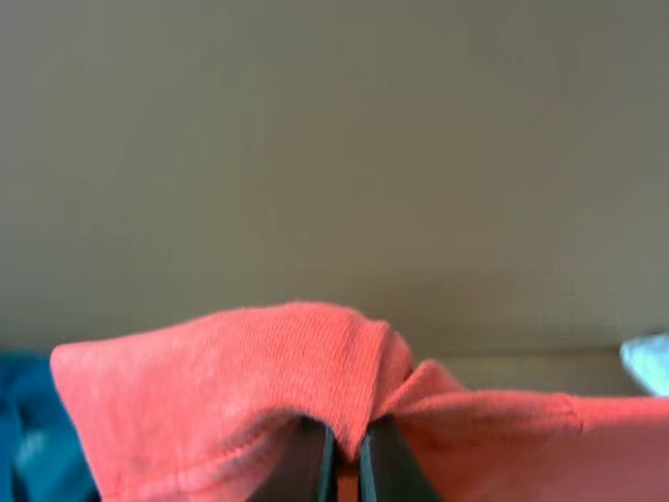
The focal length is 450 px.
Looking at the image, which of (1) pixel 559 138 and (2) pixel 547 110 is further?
(1) pixel 559 138

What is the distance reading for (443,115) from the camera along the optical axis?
42.6 centimetres

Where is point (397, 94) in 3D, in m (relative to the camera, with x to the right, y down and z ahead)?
(0.057, -0.141, 0.406)

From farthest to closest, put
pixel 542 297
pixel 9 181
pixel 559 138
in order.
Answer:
pixel 542 297 → pixel 559 138 → pixel 9 181

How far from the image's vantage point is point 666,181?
510 mm

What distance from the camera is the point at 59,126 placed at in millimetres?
399

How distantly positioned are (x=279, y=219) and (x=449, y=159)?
0.190 m

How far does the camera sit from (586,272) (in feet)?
1.969

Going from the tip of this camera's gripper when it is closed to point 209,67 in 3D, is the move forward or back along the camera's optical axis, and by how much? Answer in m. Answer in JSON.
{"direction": "forward", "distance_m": 0.279}

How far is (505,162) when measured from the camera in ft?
1.561

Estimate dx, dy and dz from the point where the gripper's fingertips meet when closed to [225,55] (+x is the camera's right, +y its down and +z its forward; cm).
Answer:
(-9.1, -19.2, 27.3)

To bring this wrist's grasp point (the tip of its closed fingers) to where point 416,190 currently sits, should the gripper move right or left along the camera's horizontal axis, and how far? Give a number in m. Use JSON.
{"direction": "right", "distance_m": 0.085}

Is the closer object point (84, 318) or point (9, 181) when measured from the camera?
point (9, 181)

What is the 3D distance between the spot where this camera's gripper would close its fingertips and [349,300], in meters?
0.489

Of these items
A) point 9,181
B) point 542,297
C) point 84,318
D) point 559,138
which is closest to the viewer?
point 9,181

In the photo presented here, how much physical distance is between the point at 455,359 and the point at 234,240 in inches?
15.60

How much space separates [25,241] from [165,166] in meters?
0.178

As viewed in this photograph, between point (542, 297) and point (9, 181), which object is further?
point (542, 297)

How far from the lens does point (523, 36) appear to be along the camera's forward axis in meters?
0.380

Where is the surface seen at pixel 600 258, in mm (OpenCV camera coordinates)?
(353, 10, 585)

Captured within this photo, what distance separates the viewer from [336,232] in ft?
1.677

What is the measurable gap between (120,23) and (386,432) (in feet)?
1.236

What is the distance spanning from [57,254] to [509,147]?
1.606ft

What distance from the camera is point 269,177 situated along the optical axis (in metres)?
0.455

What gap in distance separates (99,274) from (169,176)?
0.518 feet

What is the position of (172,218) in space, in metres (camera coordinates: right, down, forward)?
(-0.168, -0.034, 0.475)

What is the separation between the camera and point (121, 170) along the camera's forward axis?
17.10 inches
